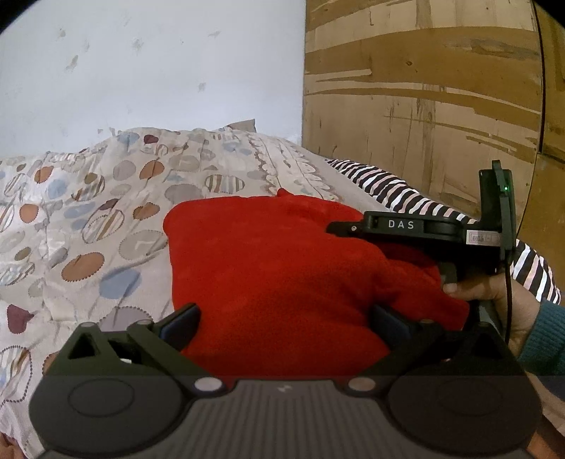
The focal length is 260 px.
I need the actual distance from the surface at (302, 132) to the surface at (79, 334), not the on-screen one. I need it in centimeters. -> Straight line: 165.0 cm.
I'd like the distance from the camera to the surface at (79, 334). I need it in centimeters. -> That's 7.1 cm.
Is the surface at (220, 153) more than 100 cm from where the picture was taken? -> no
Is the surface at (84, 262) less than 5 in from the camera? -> no
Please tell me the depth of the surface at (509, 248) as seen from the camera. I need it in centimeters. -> Maybe 14.5 cm.
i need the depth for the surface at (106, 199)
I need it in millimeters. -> The depth is 408 mm.
